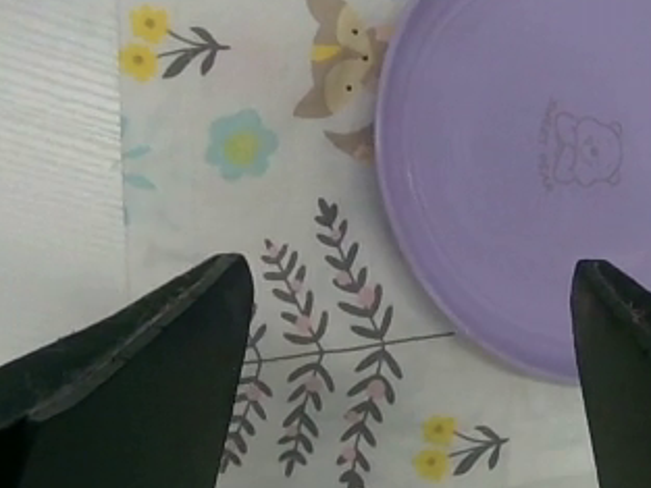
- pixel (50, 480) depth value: 8.2 centimeters.
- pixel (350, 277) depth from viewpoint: 32.0 centimeters.
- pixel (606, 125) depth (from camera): 33.7 centimeters.
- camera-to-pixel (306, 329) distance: 31.3 centimeters.
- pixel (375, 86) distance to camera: 32.1 centimeters.
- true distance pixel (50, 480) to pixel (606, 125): 30.3 centimeters.
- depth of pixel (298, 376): 31.5 centimeters.
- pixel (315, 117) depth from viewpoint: 31.6 centimeters.
